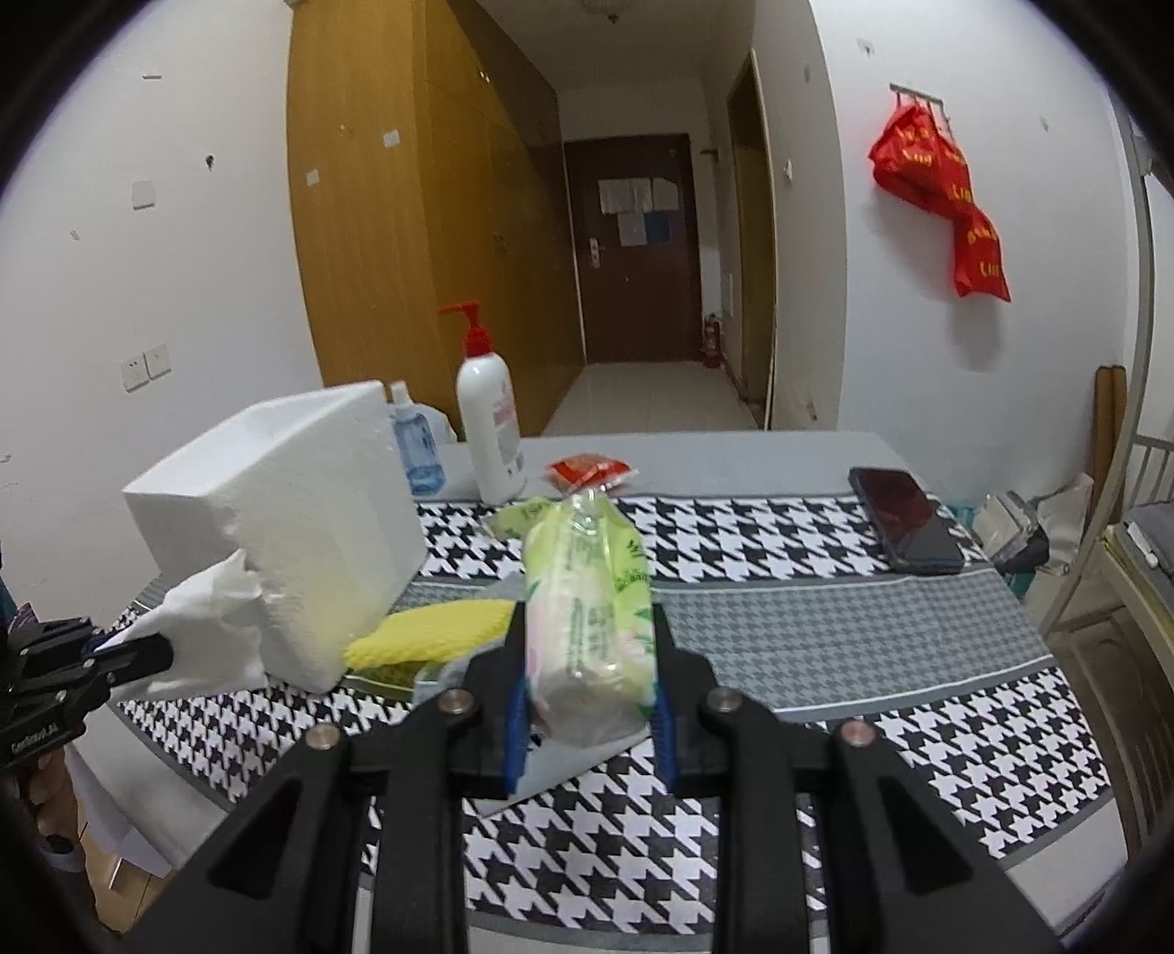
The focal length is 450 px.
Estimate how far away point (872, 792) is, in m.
0.048
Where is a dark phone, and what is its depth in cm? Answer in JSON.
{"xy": [907, 529], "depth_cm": 31.7}
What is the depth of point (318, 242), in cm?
123.0
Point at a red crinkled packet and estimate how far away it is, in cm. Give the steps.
Position in the image: (591, 470)
Opposite edges: (547, 477), (631, 469)
Size in the image = sqrt((631 - 547)^2 + (477 - 469)^2) = 84 px
Physical size ≈ 8.9 cm
Distance from the camera = focal length * physical size / size in the image = 450 * 8.9 / 84 = 47.7 cm
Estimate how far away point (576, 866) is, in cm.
15.6
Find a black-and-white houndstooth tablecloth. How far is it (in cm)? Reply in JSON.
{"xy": [917, 661], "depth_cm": 22.1}
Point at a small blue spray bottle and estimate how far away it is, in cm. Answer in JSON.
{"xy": [414, 448], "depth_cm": 46.4}
